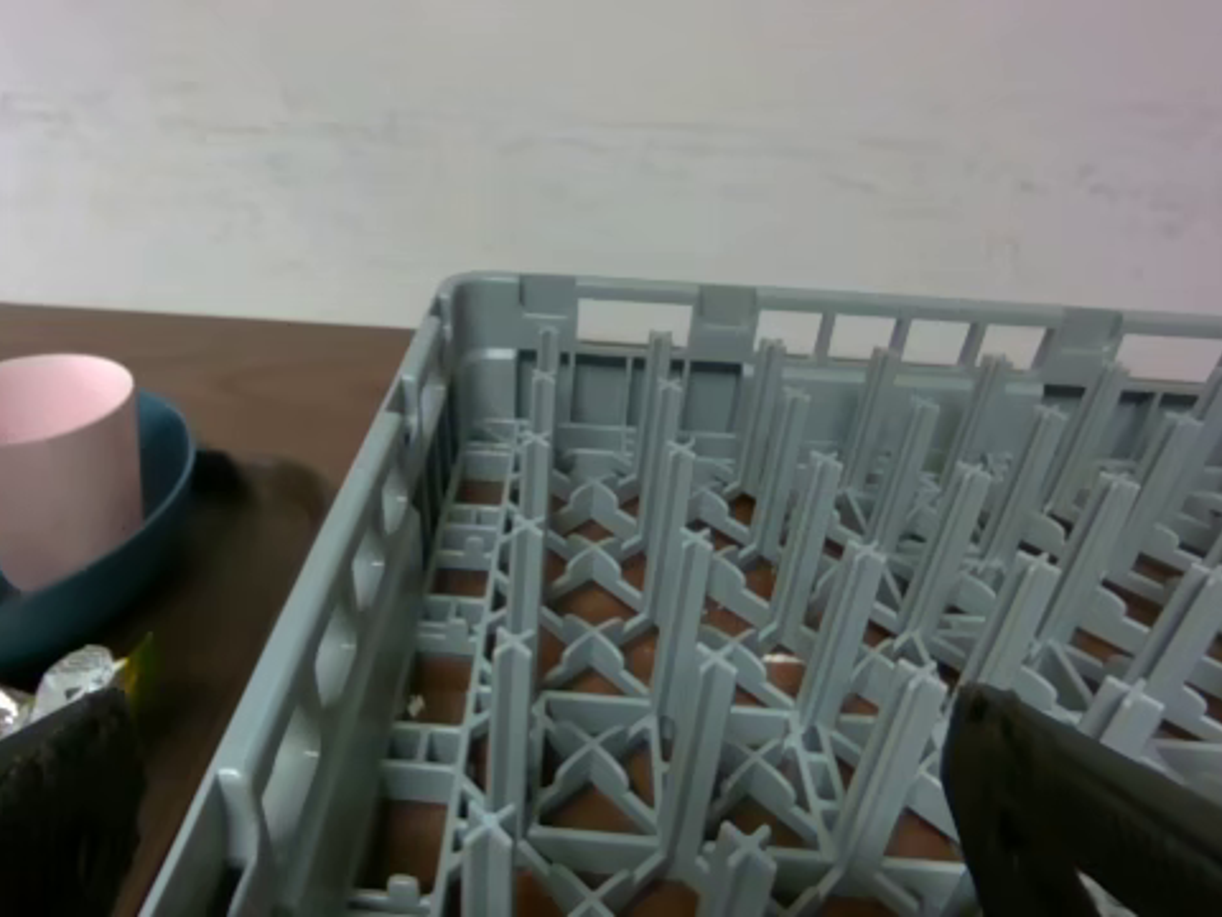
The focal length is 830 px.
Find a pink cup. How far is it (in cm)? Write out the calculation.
Location: (59, 396)
Endpoints: (6, 362), (106, 551)
Apparent size = sqrt((106 - 6)^2 + (551 - 362)^2) = 214 px
Actual size: about 9.1 cm
Distance from the camera = focal length * actual size / apparent size = 830 * 9.1 / 214 = 35.3 cm
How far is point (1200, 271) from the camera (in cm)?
52.9
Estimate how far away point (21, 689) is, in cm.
30.9
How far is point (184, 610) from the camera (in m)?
0.348
